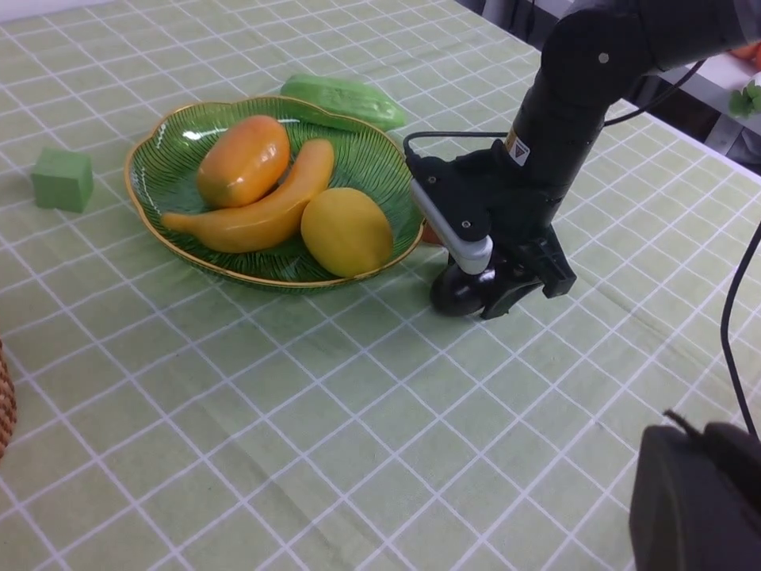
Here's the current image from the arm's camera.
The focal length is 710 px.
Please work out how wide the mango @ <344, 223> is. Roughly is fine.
65mm
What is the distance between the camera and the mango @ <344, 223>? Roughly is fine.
545mm
